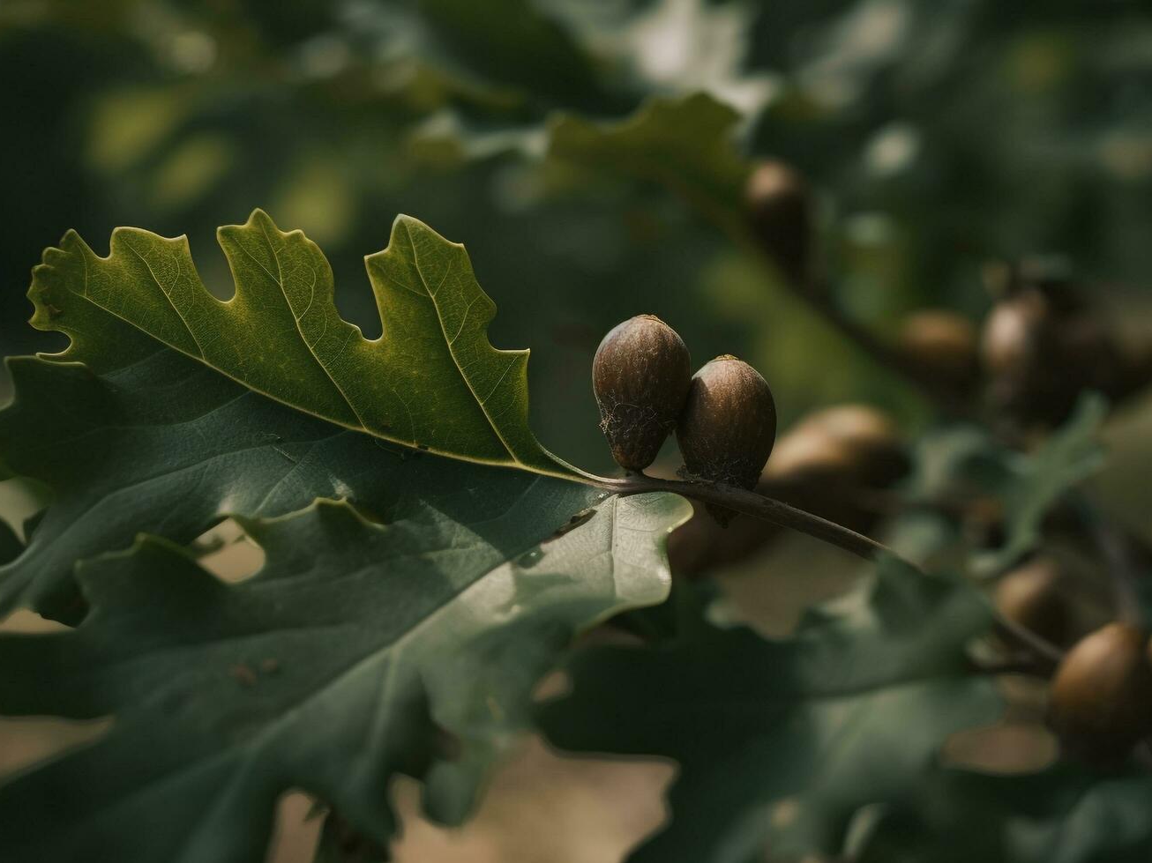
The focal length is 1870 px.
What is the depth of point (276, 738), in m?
0.242
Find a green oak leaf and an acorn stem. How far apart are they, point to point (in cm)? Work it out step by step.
Green oak leaf: pixel (244, 394), depth: about 26.9 cm
Acorn stem: pixel (799, 524), depth: about 26.2 cm
Offset across the image: about 8.1 cm
Depth offset = 26.9 - 26.2 = 0.7 cm
Distance = sqrt(offset across the image^2 + depth offset^2) = sqrt(8.1^2 + 0.7^2) = 8.1 cm
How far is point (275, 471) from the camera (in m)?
0.267
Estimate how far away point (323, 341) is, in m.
0.268
